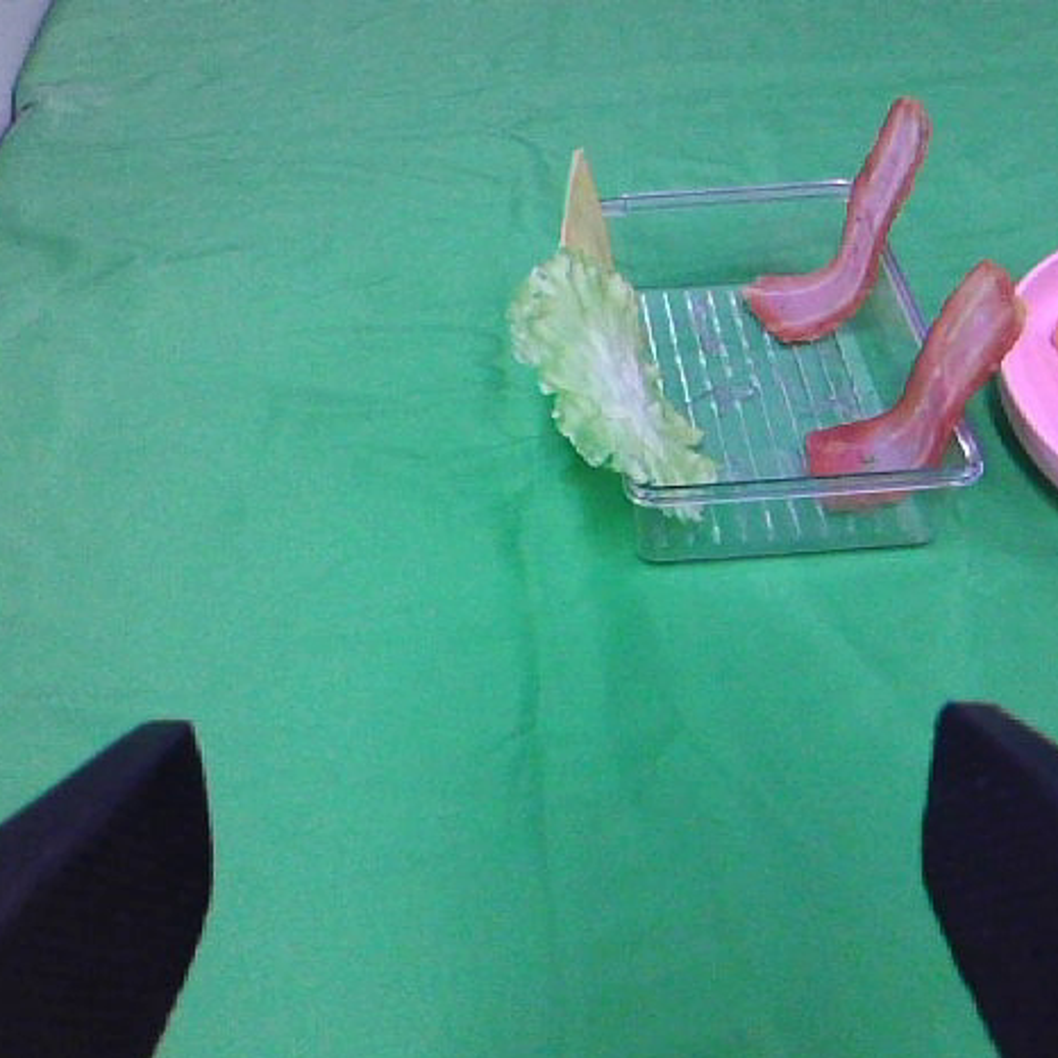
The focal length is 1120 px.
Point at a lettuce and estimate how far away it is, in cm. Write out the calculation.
Position in the image: (577, 330)
Opposite edges: (546, 262), (649, 482)
Apparent size = sqrt((649 - 546)^2 + (482 - 262)^2) = 243 px
Actual size: about 9.8 cm
Distance from the camera = focal length * actual size / apparent size = 1120 * 9.8 / 243 = 45.2 cm
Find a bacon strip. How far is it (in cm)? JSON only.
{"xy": [977, 328], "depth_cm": 42.1}
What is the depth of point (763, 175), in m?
0.627
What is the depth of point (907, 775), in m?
0.387
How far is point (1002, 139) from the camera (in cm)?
64.4
